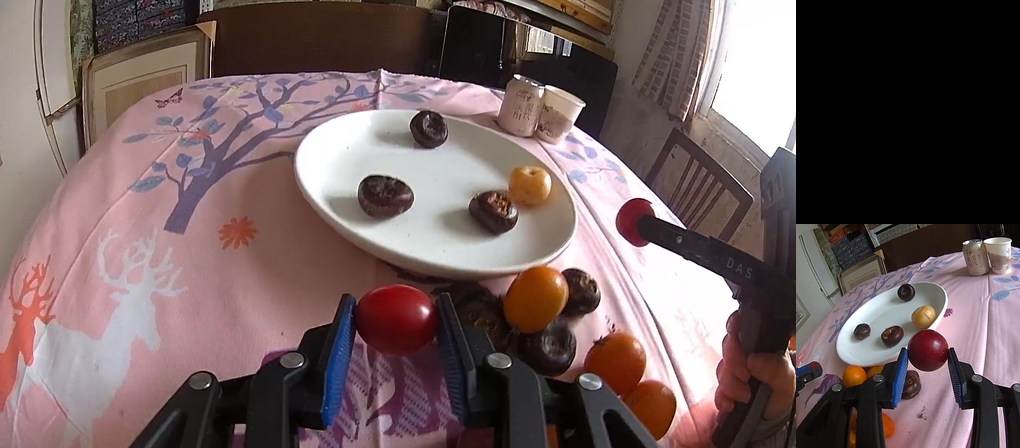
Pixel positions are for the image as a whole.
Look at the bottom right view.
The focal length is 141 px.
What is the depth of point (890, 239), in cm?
113.0
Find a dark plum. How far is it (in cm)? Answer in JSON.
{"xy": [928, 350], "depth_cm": 11.6}
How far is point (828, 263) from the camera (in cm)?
124.6
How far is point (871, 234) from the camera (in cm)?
108.4
